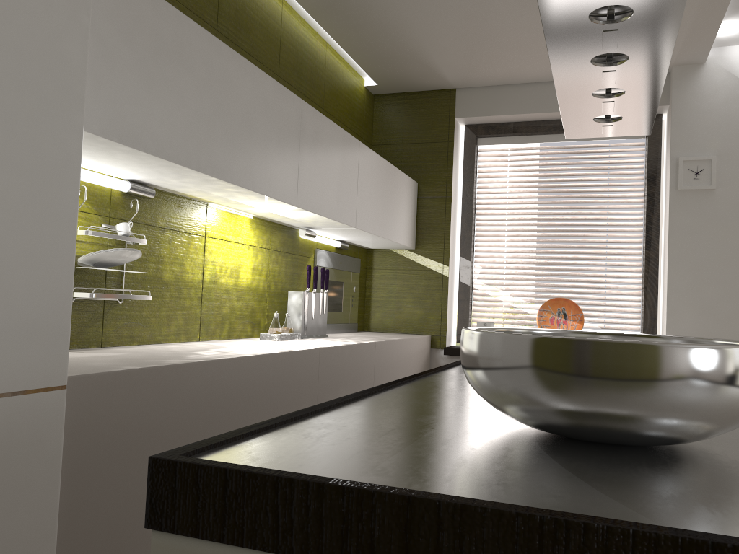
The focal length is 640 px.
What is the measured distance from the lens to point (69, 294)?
129 centimetres

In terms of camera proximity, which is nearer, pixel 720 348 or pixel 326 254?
pixel 720 348

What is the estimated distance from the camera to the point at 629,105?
2213mm

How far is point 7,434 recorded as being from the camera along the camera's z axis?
1.16m

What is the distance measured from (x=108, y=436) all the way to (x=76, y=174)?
57 cm

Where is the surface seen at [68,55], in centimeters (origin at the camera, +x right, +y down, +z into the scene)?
(-60, -44, 127)

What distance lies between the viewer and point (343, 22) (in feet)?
10.5

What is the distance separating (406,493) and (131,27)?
1571 mm

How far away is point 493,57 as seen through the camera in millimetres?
3561

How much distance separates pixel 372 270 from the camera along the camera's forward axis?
4227mm

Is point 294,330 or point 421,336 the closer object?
point 294,330

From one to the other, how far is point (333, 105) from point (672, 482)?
341 centimetres

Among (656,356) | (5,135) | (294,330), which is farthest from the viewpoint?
(294,330)

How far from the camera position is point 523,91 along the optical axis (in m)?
3.96

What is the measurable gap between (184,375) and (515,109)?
2990mm

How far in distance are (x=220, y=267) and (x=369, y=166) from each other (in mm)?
1048

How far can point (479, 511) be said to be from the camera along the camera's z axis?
40 centimetres

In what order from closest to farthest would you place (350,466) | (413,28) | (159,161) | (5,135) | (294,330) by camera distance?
(350,466), (5,135), (159,161), (294,330), (413,28)

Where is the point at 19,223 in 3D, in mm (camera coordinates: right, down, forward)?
(-643, -97, 1175)

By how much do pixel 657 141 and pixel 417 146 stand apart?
1.45 metres

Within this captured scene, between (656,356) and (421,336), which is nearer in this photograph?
(656,356)

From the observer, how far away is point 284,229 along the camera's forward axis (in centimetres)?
315

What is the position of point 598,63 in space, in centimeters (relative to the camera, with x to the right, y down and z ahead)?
(67, -63, 188)
